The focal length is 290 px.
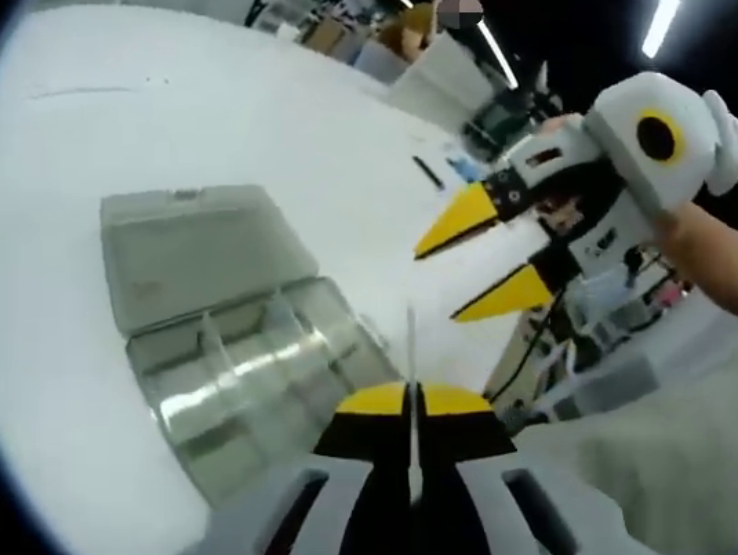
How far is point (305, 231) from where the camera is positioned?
0.317m

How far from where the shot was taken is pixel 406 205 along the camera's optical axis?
507mm

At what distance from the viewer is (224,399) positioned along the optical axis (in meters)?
0.170

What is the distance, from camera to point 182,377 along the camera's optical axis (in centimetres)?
16.0

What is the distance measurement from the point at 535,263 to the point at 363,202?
0.332 meters

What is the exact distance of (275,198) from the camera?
317mm

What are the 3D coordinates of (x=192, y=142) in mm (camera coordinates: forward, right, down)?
(277, -218, -152)

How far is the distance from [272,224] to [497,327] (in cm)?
37.1

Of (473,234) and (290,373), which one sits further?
(290,373)

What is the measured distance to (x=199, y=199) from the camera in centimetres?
22.2

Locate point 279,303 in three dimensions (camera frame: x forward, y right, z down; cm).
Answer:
(18.8, -6.0, 1.7)

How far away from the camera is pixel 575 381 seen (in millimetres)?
972

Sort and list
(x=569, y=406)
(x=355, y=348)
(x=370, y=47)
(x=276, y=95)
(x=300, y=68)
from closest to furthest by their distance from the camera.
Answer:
1. (x=355, y=348)
2. (x=276, y=95)
3. (x=300, y=68)
4. (x=569, y=406)
5. (x=370, y=47)

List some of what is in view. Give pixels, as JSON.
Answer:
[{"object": "thin clear divider", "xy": [411, 349]}, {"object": "white table", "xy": [160, 115]}, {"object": "clear compartment box", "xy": [244, 377]}]

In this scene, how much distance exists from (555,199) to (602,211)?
0.039 m

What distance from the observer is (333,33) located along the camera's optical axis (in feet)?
9.028

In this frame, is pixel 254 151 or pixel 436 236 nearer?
pixel 436 236

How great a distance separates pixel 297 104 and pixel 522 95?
77.29 inches
